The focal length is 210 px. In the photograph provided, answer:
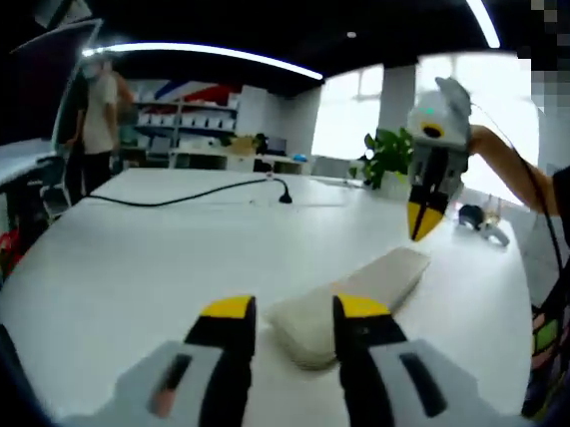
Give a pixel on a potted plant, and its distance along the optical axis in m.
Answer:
(388, 156), 0.894 m

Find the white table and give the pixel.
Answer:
(141,267)

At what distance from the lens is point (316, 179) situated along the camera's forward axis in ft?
3.96

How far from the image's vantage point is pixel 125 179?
0.57 m

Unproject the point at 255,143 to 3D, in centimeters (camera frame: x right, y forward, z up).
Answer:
(-45.5, 297.3, 104.4)

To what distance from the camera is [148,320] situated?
0.12 metres

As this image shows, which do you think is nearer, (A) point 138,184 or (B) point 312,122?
(A) point 138,184

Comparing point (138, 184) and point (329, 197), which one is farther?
point (329, 197)

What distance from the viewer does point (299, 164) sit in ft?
11.13

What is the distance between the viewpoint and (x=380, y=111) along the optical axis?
2.68 metres

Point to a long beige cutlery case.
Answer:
(355,292)

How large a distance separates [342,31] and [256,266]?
11.271 feet

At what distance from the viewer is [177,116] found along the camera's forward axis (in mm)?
3855

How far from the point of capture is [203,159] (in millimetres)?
2973

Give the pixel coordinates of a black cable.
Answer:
[186, 200]

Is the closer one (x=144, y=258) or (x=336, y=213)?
(x=144, y=258)

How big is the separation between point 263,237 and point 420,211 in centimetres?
22.9

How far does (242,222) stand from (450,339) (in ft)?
1.17

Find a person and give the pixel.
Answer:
(98,118)

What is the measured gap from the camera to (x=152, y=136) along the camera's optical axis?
373.0cm

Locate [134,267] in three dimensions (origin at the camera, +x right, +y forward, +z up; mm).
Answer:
(-168, 182, -62)

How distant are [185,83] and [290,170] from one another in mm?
3394
